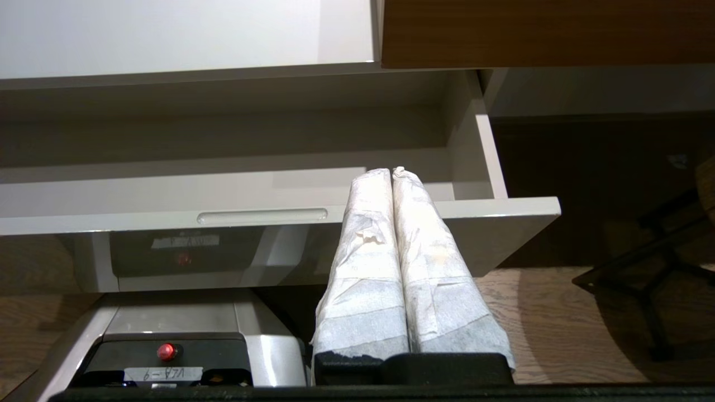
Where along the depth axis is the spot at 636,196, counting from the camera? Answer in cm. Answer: roughly 94.7 cm
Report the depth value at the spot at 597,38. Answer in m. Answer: roughly 0.375 m
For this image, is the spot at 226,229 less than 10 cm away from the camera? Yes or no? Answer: no
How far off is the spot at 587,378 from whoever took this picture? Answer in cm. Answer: roughly 78.7 cm
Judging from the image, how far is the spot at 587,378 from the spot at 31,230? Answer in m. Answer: roughly 0.992 m
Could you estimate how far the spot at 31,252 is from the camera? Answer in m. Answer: roughly 0.379 m
